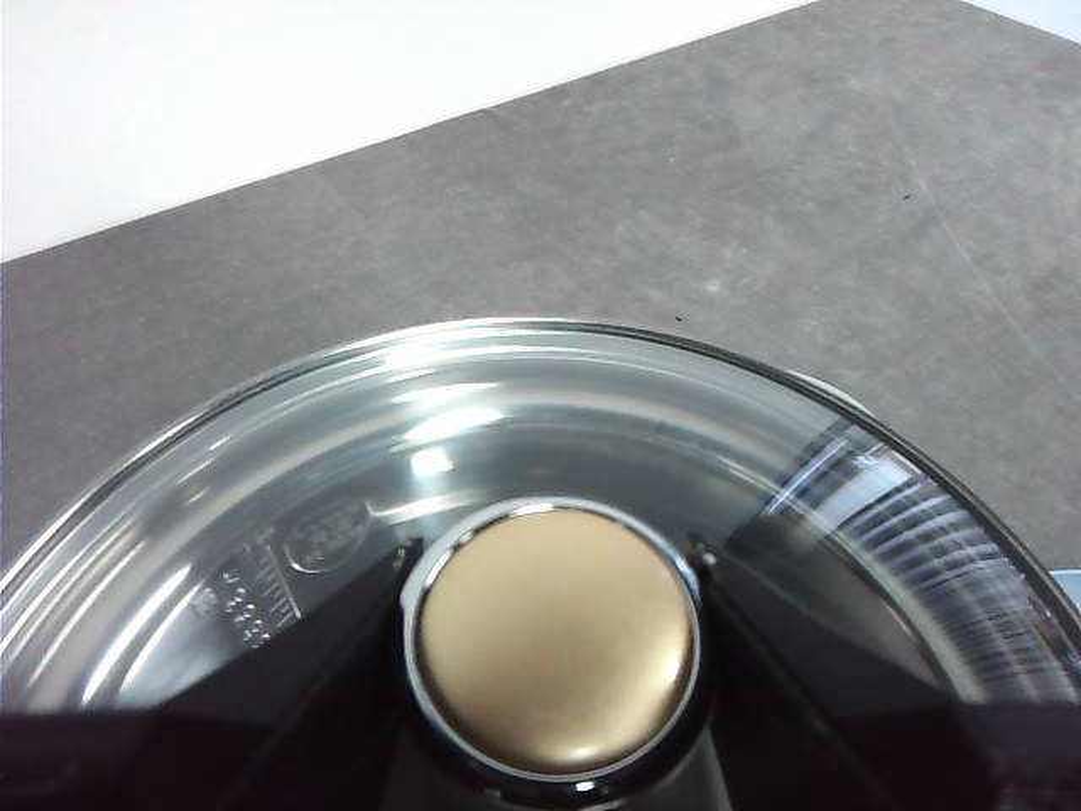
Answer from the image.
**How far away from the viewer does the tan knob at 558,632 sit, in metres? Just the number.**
0.106

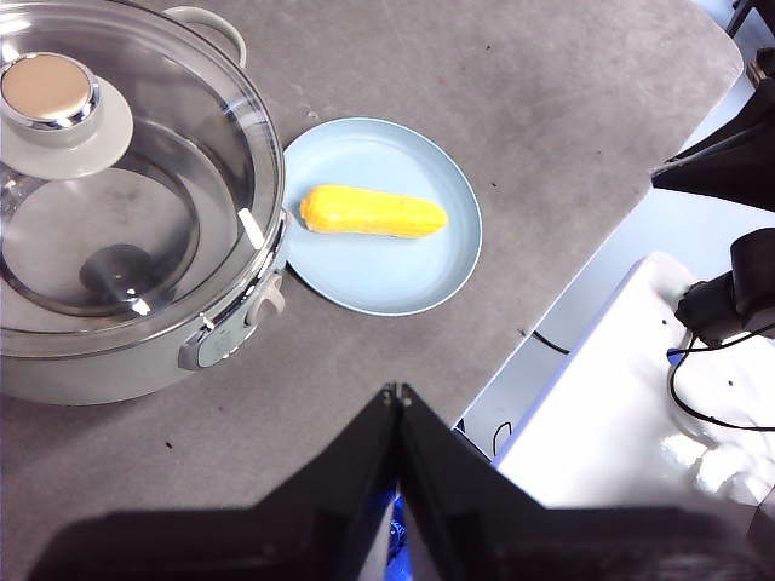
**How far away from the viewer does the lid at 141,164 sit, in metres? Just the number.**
0.406

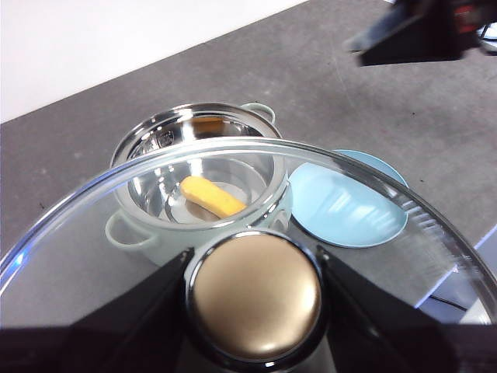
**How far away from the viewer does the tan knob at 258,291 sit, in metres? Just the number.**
0.096

